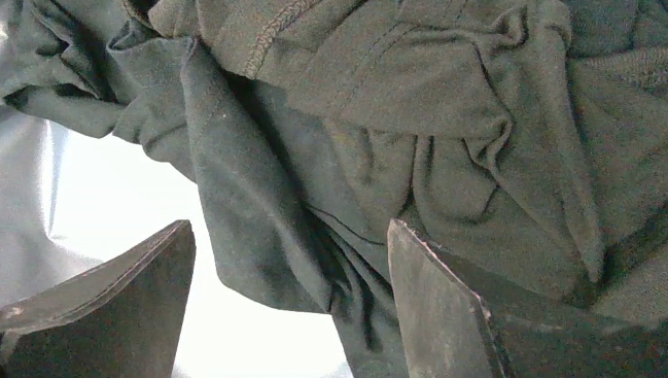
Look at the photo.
Find out if the dark clothes at (395, 76) is farther than 30 centimetres from the camera
Answer yes or no. no
For the log: distance between point (262, 79) and point (533, 301) in centimeters? 13.8 centimetres
Between point (533, 301) and point (51, 118), how much farther out is the latter in centimeters? 16.3 centimetres
So is point (103, 375) further from the camera than 4.3 centimetres, would you say? Answer yes or no. yes
